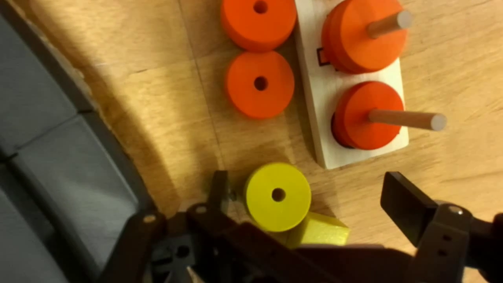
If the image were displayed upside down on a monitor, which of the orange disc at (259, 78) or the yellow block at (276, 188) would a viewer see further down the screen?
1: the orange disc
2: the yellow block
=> 1
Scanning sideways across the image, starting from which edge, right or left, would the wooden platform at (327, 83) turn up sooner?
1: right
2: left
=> 1
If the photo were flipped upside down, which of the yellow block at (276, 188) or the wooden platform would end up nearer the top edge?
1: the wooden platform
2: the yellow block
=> 2
